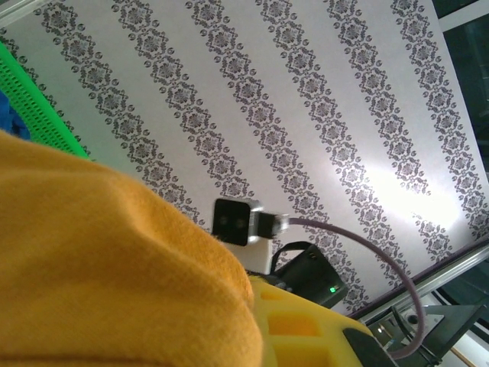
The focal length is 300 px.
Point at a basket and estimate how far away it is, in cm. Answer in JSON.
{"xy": [38, 99], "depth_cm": 57.5}
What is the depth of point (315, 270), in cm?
31.3
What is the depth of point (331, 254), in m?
0.774
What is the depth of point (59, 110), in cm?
62.3
